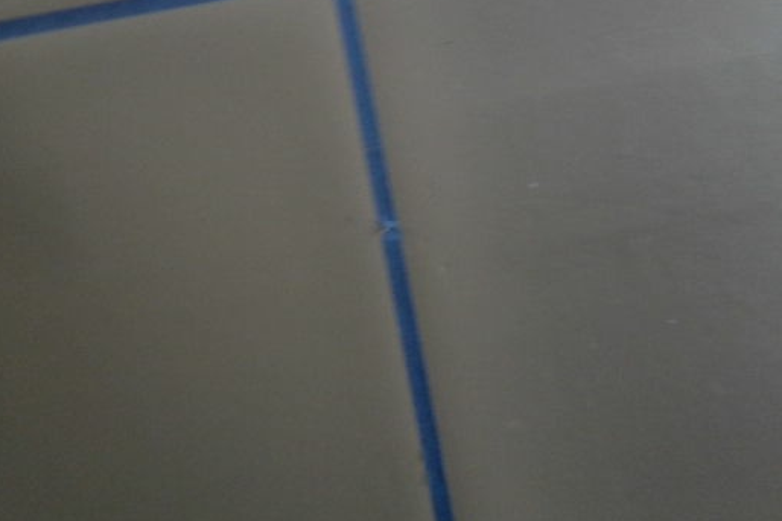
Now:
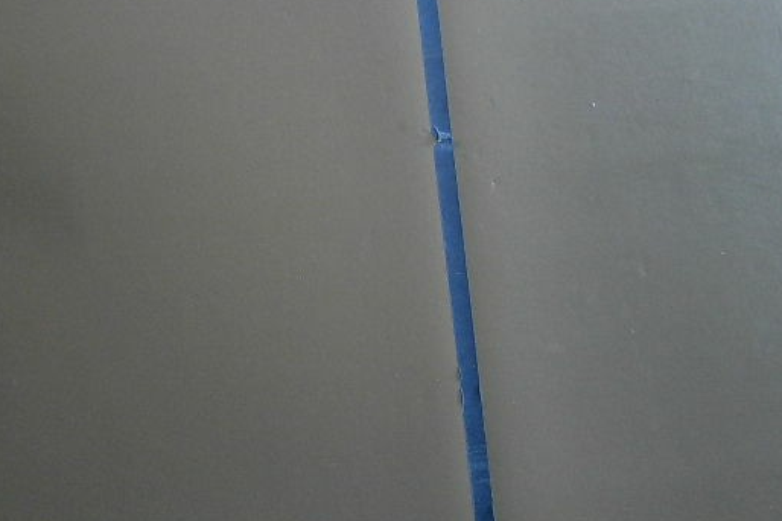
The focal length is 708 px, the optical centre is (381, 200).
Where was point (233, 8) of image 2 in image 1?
[174, 117]
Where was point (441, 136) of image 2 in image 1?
[388, 225]
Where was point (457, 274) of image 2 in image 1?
[412, 361]
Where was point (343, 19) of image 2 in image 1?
[282, 119]
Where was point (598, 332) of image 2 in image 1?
[555, 408]
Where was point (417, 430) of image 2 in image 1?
[384, 518]
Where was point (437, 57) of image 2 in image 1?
[377, 150]
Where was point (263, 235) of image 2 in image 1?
[219, 336]
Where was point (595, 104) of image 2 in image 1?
[534, 184]
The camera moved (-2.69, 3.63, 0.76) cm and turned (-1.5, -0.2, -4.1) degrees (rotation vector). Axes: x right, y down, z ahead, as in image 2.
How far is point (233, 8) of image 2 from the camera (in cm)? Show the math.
Same point in image 1: (174, 117)
Lens distortion: small
Without the rotation = (174, 117) rotated by (1.5, 0.2, 4.1) degrees = (183, 84)
Disparity in y = 84 - 8 = 76 px
Pixels from centre = 84 - 200 = -116 px
Depth = (focal length · move down - pixels from centre · move ahead) / disparity = (708 · 3.63 - (-116) · 0.76) / 76 = (2570.04 - (-88.16)) / 76 = 2658.2 / 76 = 35.0 cm
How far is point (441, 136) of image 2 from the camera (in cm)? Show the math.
Same point in image 1: (388, 225)
Lens distortion: small
Without the rotation = (388, 225) rotated by (1.5, 0.2, 4.1) degrees = (389, 207)
Disparity in y = 207 - 136 = 71 px
Pixels from centre = 207 - 200 = 7 px
Depth = (focal length · move down - pixels from centre · move ahead) / disparity = (708 · 3.63 - 7 · 0.76) / 71 = (2570.04 - 5.32) / 71 = 2564.72 / 71 = 36.1 cm
